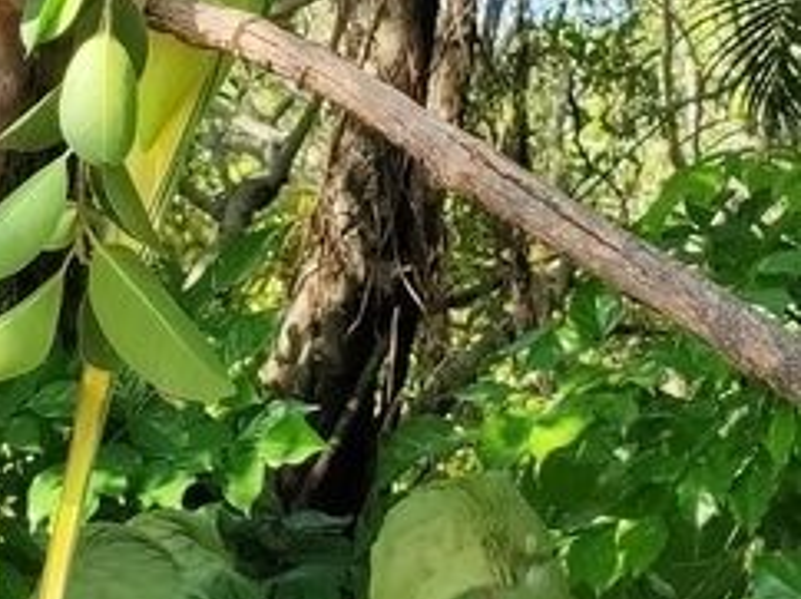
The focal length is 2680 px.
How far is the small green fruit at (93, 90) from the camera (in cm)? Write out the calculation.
Endpoints: (101, 27), (101, 169)
True size ≈ 3.1 cm
Apparent size = 169 - 27 = 142 px
Depth = focal length × true size / apparent size = 2680 × 3.1 / 142 = 58.5 cm
